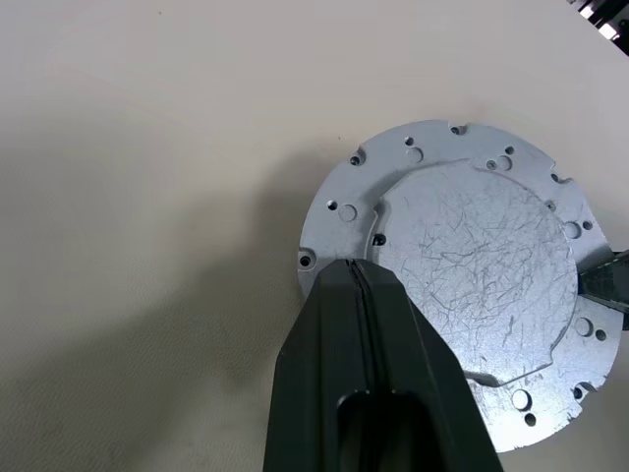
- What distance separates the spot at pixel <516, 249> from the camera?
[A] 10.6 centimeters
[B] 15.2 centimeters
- A
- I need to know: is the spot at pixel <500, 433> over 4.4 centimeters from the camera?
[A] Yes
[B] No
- A
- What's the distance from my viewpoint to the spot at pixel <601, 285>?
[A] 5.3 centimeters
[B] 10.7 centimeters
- B
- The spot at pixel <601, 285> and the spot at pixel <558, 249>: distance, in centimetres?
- 1.5 centimeters.
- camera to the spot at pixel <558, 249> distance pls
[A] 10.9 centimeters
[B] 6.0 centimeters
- A
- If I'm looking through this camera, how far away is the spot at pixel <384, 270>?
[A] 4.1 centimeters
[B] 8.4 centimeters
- B
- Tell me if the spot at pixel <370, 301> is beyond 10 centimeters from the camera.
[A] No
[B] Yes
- A
